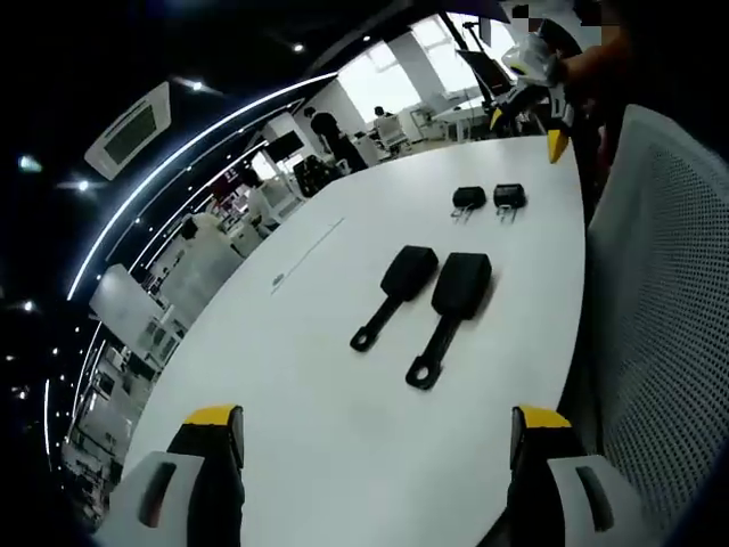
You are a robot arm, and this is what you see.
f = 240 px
How far does the point at (417, 341) lie from the point of view of this shot? (in centimetres) Tell me briefly.
It's roughly 24.8 centimeters from the lens.
How far does the point at (362, 123) lie from the point of view of this shot? (in centimetres) Tell me briefly.
It's roughly 431.3 centimeters from the lens.
How far does the point at (435, 495) lie from the point of view of this shot? (in centimetres) Tell me briefly.
It's roughly 13.3 centimeters from the lens.
How far does the point at (505, 145) lie from the point of view of this shot? (in centimetres) Tell me briefly.
It's roughly 49.7 centimeters from the lens.
How far does the point at (235, 382) lie from the point of view of this shot? (in centimetres) Tell me briefly.
It's roughly 35.8 centimeters from the lens.
How far does the point at (227, 364) lie from the point of view of this shot? (in centimetres) Tell me briefly.
It's roughly 41.4 centimeters from the lens.
